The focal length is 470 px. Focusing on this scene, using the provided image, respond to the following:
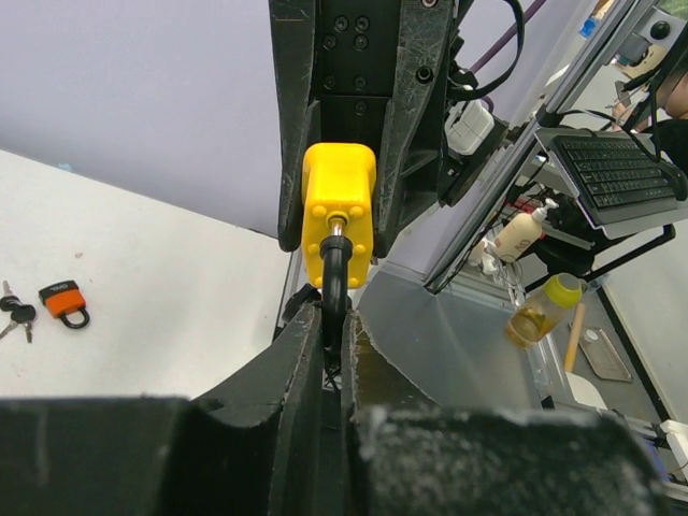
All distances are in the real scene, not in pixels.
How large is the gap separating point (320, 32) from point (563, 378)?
0.880 metres

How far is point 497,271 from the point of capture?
1.132 meters

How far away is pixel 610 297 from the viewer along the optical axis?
2701 mm

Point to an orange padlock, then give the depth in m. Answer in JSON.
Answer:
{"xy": [65, 302], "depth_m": 0.623}

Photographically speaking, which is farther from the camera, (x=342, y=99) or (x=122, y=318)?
(x=122, y=318)

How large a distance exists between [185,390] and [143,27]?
546 millimetres

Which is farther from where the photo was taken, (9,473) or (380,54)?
(380,54)

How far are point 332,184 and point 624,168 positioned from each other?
745 millimetres

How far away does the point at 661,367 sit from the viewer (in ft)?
7.432

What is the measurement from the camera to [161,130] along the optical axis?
0.820m

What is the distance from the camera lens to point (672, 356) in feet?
7.314

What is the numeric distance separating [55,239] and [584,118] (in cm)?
83.9

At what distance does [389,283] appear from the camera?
3.065 feet

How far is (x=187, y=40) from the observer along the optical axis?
72.2 centimetres

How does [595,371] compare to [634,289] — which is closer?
[595,371]

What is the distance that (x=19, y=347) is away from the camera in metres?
0.579

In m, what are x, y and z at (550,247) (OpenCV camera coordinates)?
(0.725, -0.035, 1.617)

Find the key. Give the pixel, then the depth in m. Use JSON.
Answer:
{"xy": [15, 312], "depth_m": 0.602}

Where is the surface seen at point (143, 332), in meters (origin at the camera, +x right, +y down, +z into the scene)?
(-0.283, 0.106, 0.656)
